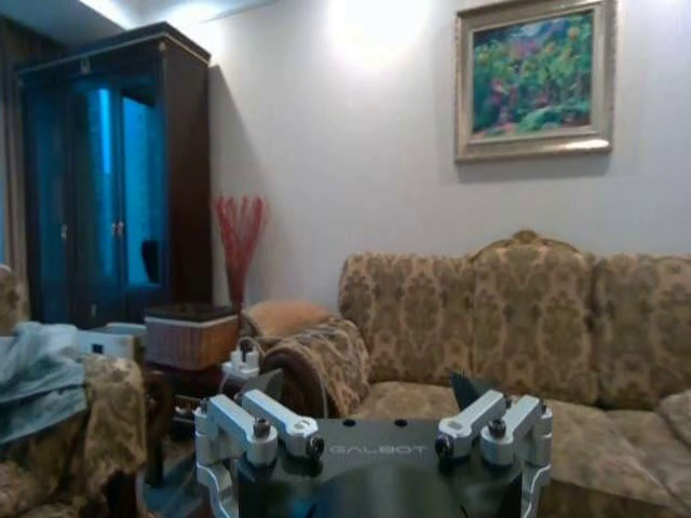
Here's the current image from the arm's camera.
Work out how far the painting @ [529, 80] is from the camera's viewpoint.
a) 1.0 meters
b) 2.0 meters
c) 4.0 meters
d) 8.3 meters
b) 2.0 meters
What's the camera's distance to pixel [78, 216]?
a) 2.6 meters
b) 1.3 meters
c) 5.4 meters
a) 2.6 meters
Please tell me the depth of pixel [463, 189] as seen from the camera.
a) 1.2 meters
b) 0.7 meters
c) 0.4 meters
d) 2.1 meters
d) 2.1 meters
What is the distance between the painting @ [529, 80] and pixel [78, 216], measured point to point?
a) 3.2 meters
b) 6.1 meters
a) 3.2 meters
pixel [481, 292] or pixel [49, 278] nearer to camera
a) pixel [481, 292]
b) pixel [49, 278]
a) pixel [481, 292]
how far is pixel [481, 292] from pixel [588, 83] in real life
a) 1.0 meters
b) 0.5 meters
c) 2.2 meters
a) 1.0 meters
Check whether the distance from the camera to pixel [265, 48] exceeds 5.2 meters.
a) No
b) Yes
a) No
